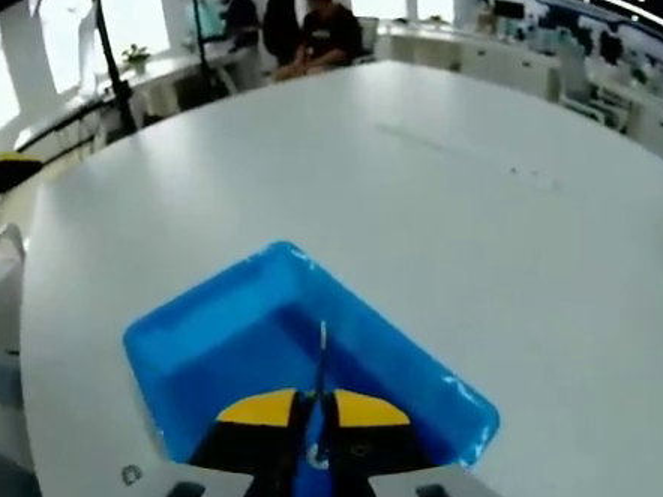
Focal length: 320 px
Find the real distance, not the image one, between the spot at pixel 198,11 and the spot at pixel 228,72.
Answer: Roughly 0.60 m.
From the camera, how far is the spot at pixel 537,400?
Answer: Roughly 0.16 m.
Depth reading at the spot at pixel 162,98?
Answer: Roughly 2.39 m.
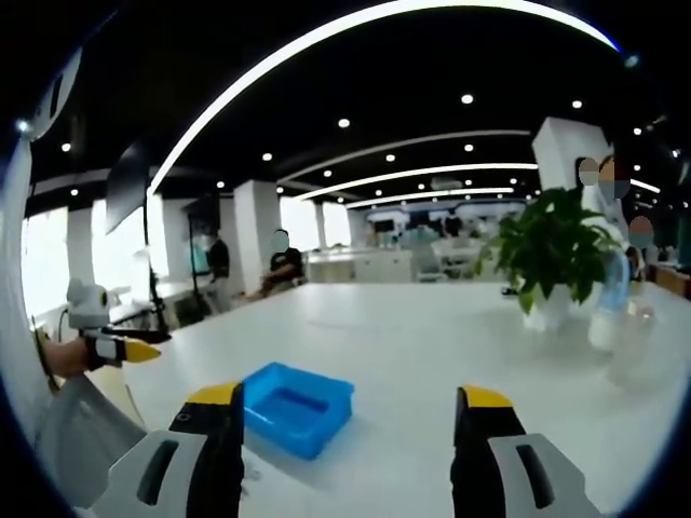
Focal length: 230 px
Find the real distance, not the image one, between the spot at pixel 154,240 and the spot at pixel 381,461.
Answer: Roughly 4.67 m.
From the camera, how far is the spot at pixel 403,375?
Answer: Roughly 0.39 m.
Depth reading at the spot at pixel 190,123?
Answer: Roughly 1.62 m.
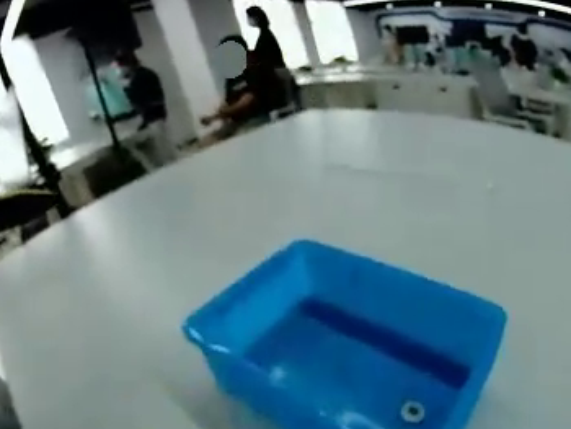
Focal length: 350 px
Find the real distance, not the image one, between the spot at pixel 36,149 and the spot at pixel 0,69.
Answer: Roughly 0.27 m.
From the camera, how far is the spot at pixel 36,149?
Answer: Roughly 0.76 m.
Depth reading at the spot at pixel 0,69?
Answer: Roughly 0.64 m.
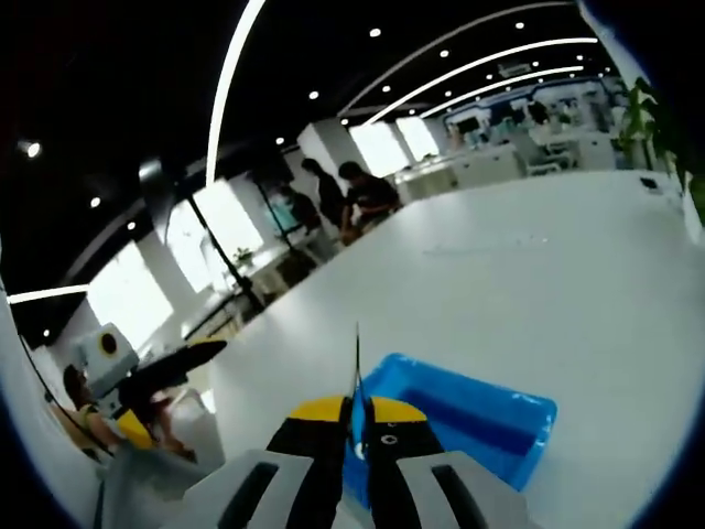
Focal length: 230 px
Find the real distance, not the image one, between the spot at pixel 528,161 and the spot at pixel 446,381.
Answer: Roughly 1.90 m.
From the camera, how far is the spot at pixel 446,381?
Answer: Roughly 0.17 m.
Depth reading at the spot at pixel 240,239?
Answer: Roughly 3.90 m.
